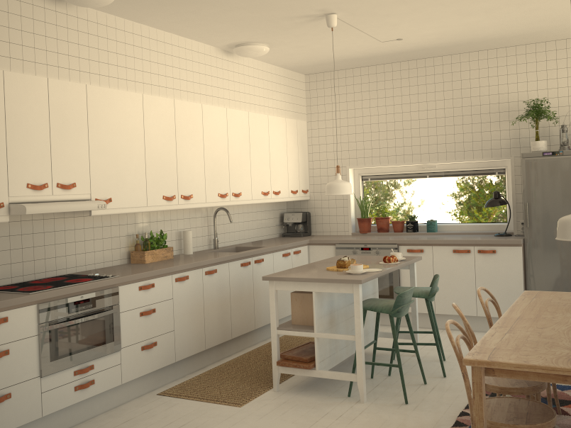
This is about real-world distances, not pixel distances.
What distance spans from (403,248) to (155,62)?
3.14 meters

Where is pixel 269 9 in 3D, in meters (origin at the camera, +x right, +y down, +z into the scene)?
(-0.12, -1.58, 4.81)

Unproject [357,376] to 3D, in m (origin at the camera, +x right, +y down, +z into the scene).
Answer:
(0.50, 1.13, 4.40)

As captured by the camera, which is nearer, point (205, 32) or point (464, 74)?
point (205, 32)

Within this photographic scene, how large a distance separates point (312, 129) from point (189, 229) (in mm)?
2289

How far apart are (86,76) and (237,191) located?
2109 mm

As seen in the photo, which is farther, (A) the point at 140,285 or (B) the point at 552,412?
(A) the point at 140,285

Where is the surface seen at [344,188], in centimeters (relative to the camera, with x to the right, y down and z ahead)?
(47, -20, 497)

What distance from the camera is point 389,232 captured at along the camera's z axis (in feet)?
24.0

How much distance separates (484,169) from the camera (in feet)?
22.4

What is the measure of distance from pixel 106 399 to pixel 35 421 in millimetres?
600

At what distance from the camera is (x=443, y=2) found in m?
4.79

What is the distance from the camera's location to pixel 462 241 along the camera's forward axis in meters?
6.25

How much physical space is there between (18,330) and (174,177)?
79.4 inches

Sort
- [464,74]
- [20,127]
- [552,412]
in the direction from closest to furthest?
1. [552,412]
2. [20,127]
3. [464,74]

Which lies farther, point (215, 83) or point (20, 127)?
point (215, 83)

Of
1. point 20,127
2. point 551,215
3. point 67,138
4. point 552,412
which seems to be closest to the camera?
point 552,412

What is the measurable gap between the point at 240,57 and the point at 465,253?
3013 millimetres

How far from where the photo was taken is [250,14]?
4.92 meters

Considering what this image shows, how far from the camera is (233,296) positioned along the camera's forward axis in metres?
5.77

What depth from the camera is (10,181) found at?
13.1ft

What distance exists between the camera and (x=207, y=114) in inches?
230

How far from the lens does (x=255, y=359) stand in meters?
5.63
